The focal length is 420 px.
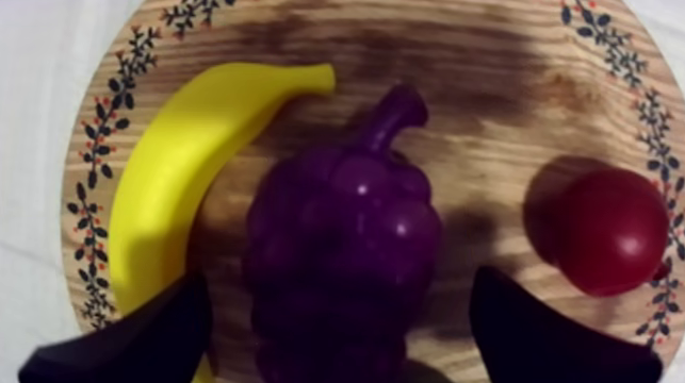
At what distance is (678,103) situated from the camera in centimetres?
13.3

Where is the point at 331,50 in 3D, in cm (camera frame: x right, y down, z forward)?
(-0.4, -5.5, 15.6)

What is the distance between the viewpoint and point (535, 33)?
143 millimetres

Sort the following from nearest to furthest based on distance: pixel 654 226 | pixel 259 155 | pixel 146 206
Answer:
pixel 654 226
pixel 146 206
pixel 259 155

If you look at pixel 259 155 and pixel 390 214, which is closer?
pixel 390 214

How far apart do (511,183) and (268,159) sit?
0.319 ft

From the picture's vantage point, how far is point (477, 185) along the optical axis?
156 mm

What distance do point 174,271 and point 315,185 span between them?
0.075 meters

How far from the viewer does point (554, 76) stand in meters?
0.145

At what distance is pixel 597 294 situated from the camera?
12.4 cm

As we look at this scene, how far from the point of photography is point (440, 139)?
15.6 centimetres

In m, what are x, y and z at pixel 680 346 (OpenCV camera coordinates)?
(0.176, 0.082, 0.152)

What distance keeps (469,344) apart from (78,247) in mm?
185

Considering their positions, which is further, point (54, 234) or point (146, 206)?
point (54, 234)

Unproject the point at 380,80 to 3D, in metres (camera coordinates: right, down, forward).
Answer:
(0.015, -0.043, 0.156)

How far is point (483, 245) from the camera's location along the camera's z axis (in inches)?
6.20

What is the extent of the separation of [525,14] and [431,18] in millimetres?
38

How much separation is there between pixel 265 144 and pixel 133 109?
63mm

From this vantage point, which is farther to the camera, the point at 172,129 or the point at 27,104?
the point at 27,104

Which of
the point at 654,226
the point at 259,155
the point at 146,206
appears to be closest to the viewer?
the point at 654,226

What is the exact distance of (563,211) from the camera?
128 mm

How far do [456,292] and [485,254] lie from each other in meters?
0.019

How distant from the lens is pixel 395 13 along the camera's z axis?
0.150 metres
